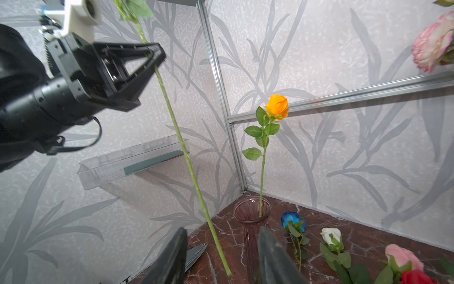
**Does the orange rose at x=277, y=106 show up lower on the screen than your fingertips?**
no

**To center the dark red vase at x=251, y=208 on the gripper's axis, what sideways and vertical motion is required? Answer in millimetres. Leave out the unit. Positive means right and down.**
[85, 246]

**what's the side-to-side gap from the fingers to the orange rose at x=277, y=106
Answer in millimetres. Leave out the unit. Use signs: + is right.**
161

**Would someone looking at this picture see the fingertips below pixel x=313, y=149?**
yes

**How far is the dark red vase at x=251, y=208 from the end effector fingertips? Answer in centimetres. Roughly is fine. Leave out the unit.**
35

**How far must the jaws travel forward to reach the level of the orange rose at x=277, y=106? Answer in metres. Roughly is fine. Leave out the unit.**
0.37

